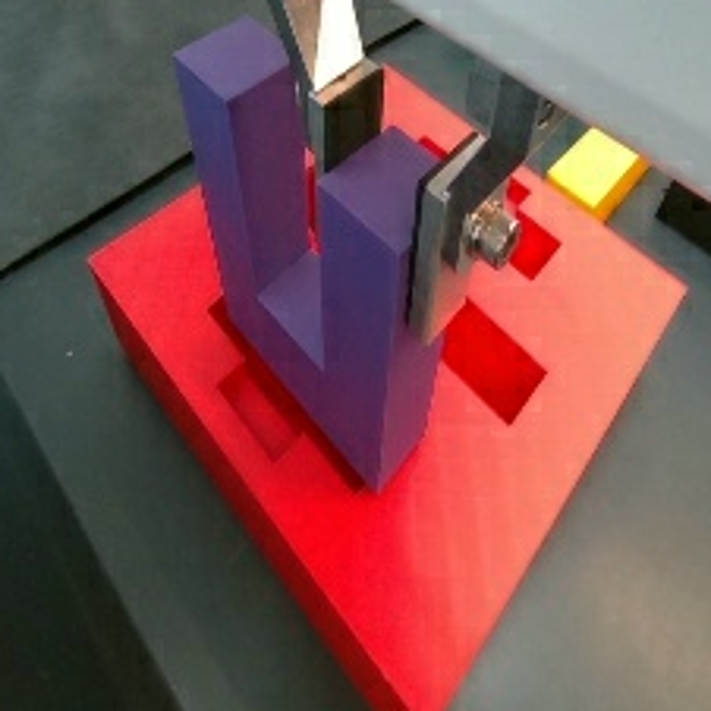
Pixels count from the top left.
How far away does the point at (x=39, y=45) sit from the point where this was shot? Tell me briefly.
The point at (x=39, y=45) sits about 32 centimeters away.
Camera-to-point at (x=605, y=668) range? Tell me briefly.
22 centimeters or so.
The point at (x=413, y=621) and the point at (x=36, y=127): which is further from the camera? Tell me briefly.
The point at (x=36, y=127), by depth.
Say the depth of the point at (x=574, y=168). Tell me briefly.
34 centimeters.
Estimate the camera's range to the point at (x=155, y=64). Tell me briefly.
It's 36 centimeters away.
